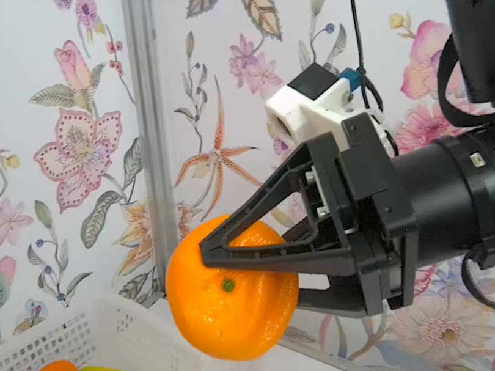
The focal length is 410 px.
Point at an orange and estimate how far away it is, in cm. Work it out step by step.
Pixel: (230, 307)
Opposite edges: (175, 250), (279, 339)
Span in the image = sqrt((279 - 175)**2 + (339 - 250)**2) = 137 px
Real span ~ 7.1 cm
Depth = focal length * real span / span in the image = 410 * 7.1 / 137 = 21.2 cm
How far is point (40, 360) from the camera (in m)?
0.598
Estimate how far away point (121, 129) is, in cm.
73.5
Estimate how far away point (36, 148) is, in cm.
60.9
